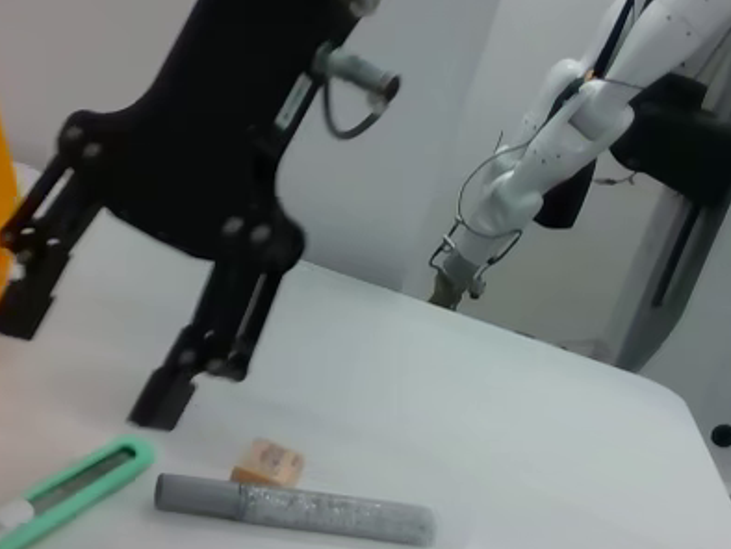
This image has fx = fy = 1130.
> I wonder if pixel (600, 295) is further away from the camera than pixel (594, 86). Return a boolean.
True
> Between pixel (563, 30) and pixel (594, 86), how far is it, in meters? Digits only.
0.93
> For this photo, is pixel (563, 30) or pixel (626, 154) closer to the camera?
pixel (626, 154)
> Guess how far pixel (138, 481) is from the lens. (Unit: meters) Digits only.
0.43
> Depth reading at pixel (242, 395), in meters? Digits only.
0.53
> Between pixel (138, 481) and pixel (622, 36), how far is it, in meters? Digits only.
1.76
